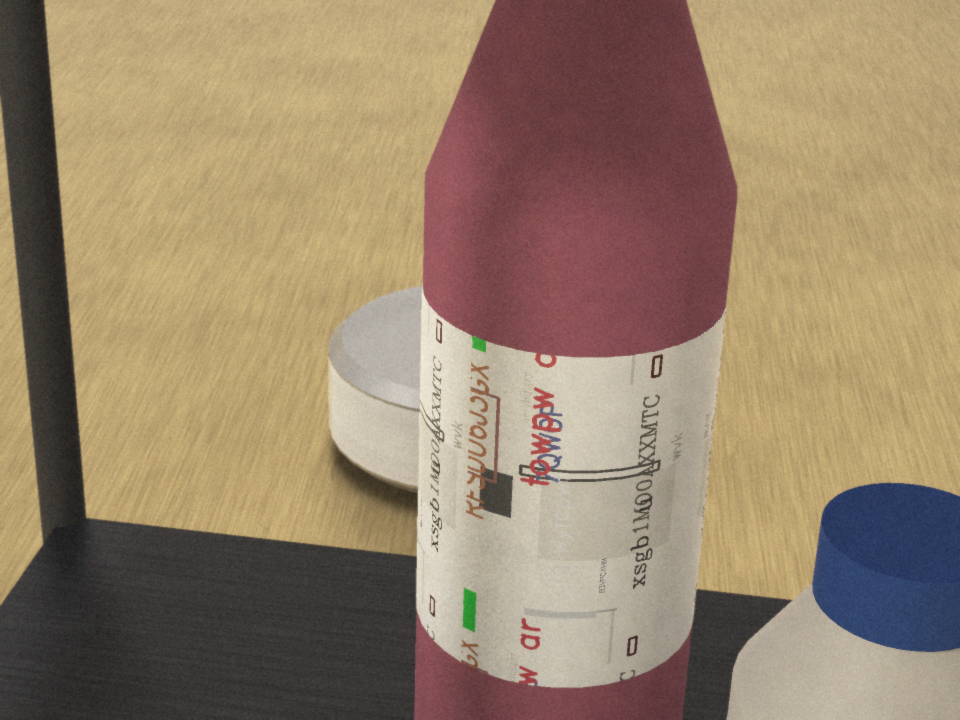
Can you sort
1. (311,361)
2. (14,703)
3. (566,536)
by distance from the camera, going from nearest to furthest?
(566,536) → (14,703) → (311,361)

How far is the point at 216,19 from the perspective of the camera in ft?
3.135

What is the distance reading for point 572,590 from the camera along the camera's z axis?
1.142 feet

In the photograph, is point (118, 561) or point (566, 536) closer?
point (566, 536)

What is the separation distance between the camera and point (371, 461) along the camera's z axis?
0.530 meters

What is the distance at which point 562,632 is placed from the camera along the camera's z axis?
35.3 cm

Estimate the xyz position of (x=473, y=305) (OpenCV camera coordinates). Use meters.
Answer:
(-0.001, -0.010, 0.328)

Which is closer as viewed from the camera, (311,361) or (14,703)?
(14,703)

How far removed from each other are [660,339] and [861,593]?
0.068 m

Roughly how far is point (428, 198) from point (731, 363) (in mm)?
296

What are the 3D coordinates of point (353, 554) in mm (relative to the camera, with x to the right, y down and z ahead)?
(-34, 52, 471)

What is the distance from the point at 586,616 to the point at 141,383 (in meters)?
0.273

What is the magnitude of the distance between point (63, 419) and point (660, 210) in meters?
0.209

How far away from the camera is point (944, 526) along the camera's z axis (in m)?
0.289

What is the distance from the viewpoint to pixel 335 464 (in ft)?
1.784

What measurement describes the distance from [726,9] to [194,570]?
25.04 inches

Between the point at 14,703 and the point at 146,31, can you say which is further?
the point at 146,31

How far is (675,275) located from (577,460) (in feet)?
0.132

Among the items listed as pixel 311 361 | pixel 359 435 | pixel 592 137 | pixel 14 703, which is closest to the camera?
pixel 592 137

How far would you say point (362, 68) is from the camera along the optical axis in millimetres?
889

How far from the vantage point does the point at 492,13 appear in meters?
0.324

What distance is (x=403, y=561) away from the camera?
0.469 m

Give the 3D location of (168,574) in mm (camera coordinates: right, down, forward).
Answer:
(-81, 56, 460)
